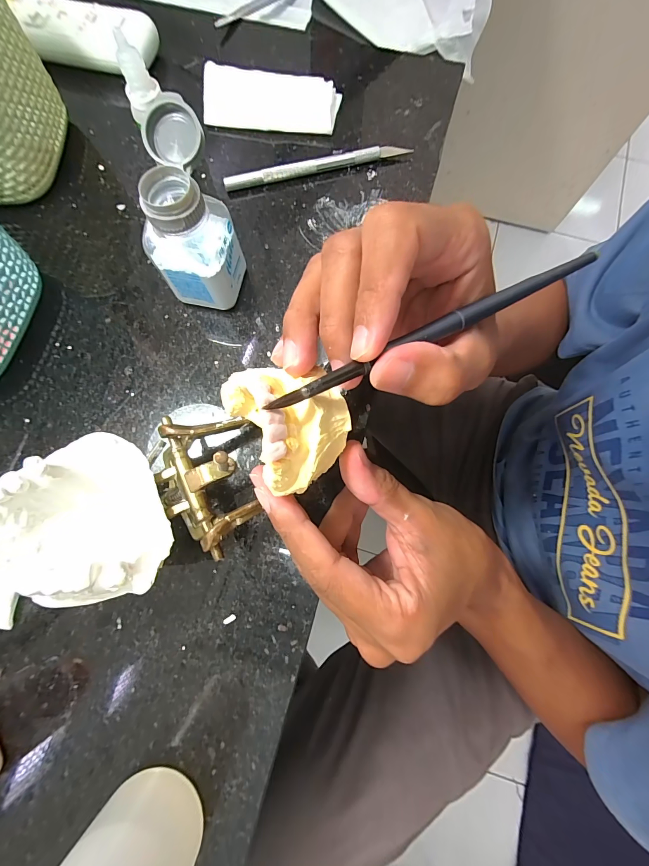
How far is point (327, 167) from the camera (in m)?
0.235
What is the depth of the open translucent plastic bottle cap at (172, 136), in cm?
16.2
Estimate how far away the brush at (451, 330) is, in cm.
13.1
